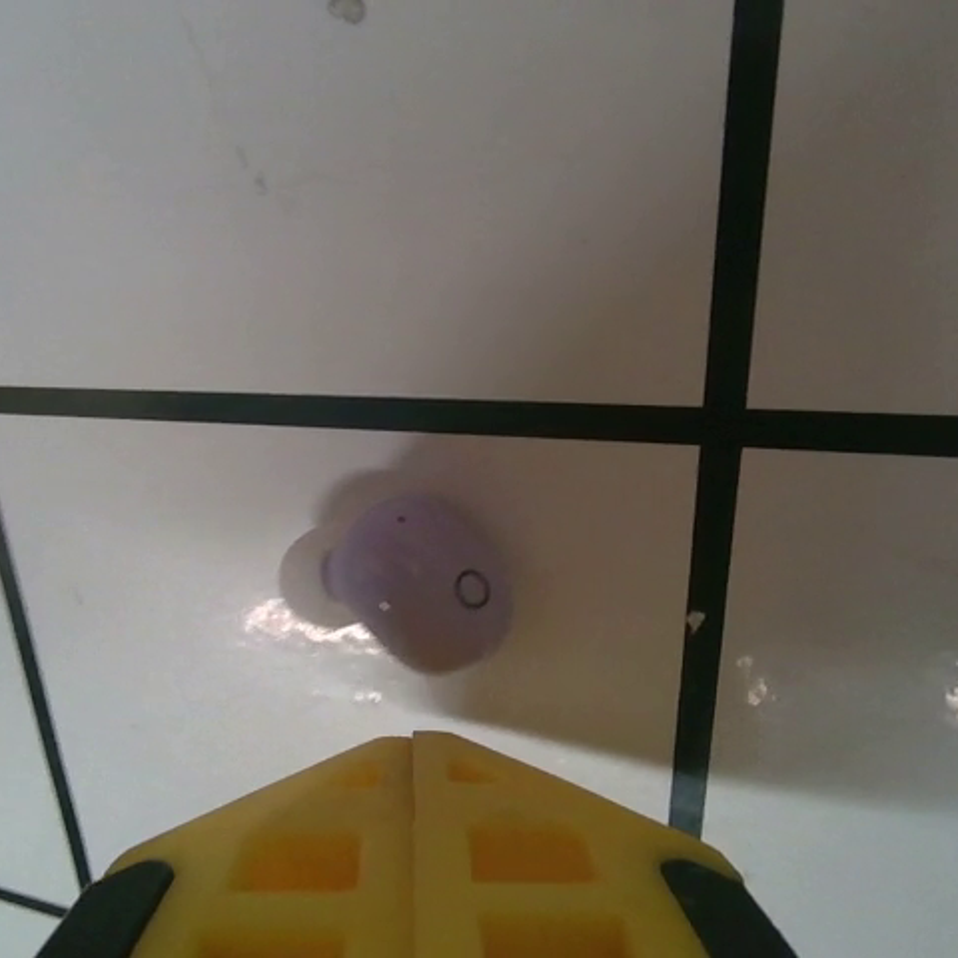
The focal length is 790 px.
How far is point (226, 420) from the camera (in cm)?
9.8
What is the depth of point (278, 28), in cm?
7.9
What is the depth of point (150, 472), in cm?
10.4
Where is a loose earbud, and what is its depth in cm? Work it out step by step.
Position in the image: (418, 579)
Edge pixels: (356, 517), (496, 648)
Size in the image = √((496 − 356)² + (648 − 517)²) = 192 px
True size ≈ 2.1 cm
Depth = focal length × true size ÷ size in the image = 790 × 2.1 ÷ 192 = 8.6 cm
